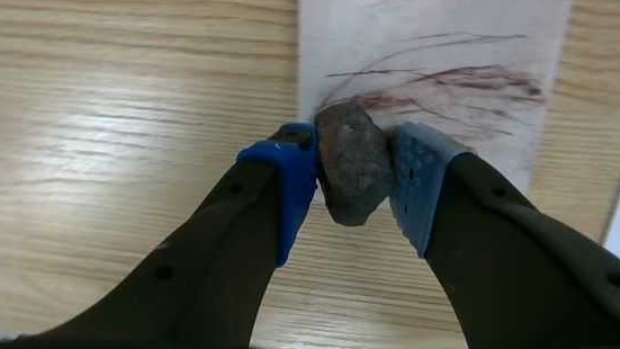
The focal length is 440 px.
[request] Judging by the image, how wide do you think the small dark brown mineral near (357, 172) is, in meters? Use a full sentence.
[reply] Side to side, the width of the small dark brown mineral near (357, 172) is about 0.019 m.
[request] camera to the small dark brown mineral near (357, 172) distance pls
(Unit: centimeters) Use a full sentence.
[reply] Measured from the camera, the small dark brown mineral near (357, 172) is 11.8 cm away.
